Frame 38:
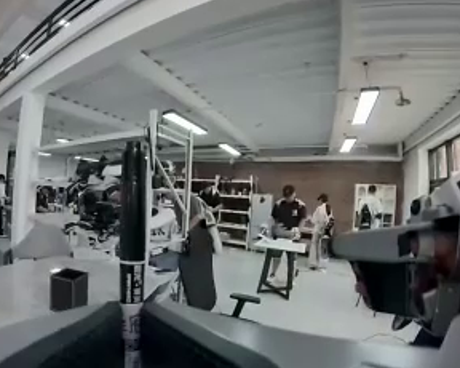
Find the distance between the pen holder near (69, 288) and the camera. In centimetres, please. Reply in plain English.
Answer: Approximately 55 centimetres.
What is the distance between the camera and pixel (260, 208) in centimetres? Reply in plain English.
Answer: Looks like 670 centimetres.
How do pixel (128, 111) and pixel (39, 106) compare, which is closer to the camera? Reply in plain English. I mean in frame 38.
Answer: Pixel (39, 106) is closer to the camera.
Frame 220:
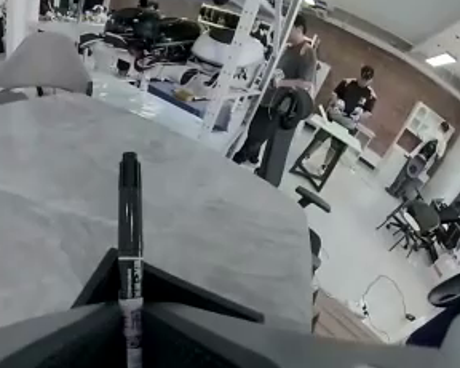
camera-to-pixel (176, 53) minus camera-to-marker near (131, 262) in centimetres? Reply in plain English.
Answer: The gap is 109 centimetres.
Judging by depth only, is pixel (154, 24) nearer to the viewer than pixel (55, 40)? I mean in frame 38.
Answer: Yep.
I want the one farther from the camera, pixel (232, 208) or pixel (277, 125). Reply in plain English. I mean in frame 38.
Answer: I'd go with pixel (232, 208).
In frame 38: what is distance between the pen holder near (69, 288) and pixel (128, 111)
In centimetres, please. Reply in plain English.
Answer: It comes to 429 centimetres.
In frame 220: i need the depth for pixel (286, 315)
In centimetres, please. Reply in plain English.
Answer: Roughly 28 centimetres.
